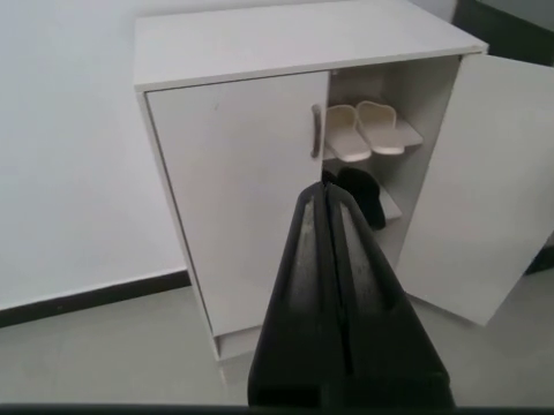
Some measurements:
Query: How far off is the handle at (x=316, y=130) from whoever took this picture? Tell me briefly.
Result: Somewhere near 0.646 m.
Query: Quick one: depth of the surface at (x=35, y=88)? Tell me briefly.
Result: About 0.795 m.
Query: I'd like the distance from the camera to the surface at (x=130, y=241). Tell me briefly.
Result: I'd estimate 1.144 m.
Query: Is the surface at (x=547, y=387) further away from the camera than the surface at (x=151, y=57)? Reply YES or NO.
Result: YES
